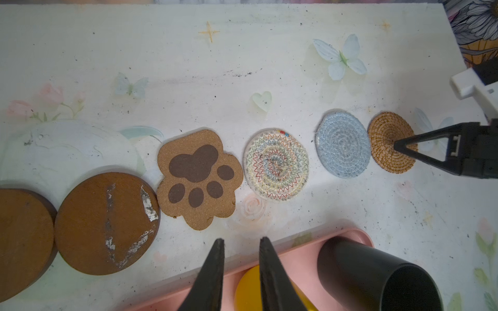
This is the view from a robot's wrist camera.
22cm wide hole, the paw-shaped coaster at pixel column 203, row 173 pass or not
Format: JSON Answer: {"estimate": true}
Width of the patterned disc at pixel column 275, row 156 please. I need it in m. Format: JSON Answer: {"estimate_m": 0.104}
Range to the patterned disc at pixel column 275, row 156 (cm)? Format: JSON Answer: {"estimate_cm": 26.9}
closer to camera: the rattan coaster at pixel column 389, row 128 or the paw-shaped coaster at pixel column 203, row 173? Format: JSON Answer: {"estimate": "paw-shaped coaster"}
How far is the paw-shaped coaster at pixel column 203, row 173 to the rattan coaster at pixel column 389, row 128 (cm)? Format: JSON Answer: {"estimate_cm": 34.7}
